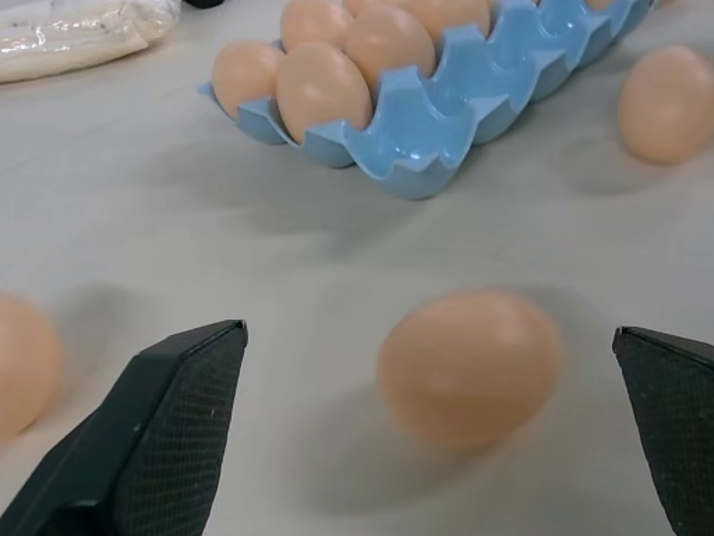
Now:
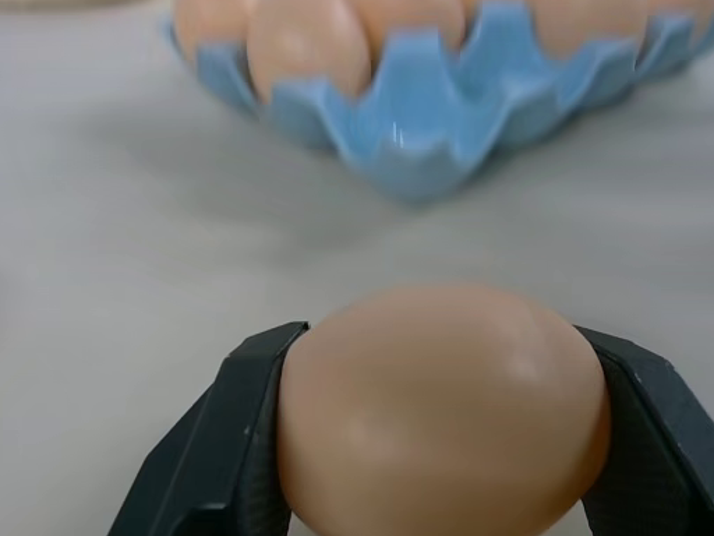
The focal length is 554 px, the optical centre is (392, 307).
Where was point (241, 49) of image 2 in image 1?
[273, 102]
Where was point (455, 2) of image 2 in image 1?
[425, 37]
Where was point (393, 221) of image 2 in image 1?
[406, 214]
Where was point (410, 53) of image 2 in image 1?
[399, 88]
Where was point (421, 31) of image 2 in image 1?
[404, 68]
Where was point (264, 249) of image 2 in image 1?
[318, 249]
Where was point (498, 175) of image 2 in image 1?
[477, 165]
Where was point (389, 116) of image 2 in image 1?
[391, 138]
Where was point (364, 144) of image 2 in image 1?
[377, 162]
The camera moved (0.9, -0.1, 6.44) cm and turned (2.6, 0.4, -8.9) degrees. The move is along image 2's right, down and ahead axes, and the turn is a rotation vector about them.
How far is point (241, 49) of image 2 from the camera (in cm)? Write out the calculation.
Match in image 1: (273, 102)
Lens distortion: small
With the camera's turn undone = (273, 102) rotated by (-2.6, -0.4, 8.9) degrees = (302, 114)
Shift in y = 114 − 49 = 65 px
Pixels from centre = 114 − 307 = -193 px
Depth = (focal length × move down − pixels from centre × move ahead) / shift = (554 × (-0.1) − (-193) × 6.44) / 65 = (-55.4 − (-1242.92)) / 65 = 1187.52 / 65 = 18.3 cm
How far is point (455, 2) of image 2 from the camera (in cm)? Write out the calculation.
Match in image 1: (425, 37)
Lens distortion: small
With the camera's turn undone = (425, 37) rotated by (-2.6, -0.4, 8.9) degrees = (459, 75)
Shift in y = 75 − 2 = 73 px
Pixels from centre = 75 − 307 = -232 px
Depth = (focal length × move down − pixels from centre × move ahead) / shift = (554 × (-0.1) − (-232) × 6.44) / 73 = (-55.4 − (-1494.08)) / 73 = 1438.68 / 73 = 19.7 cm
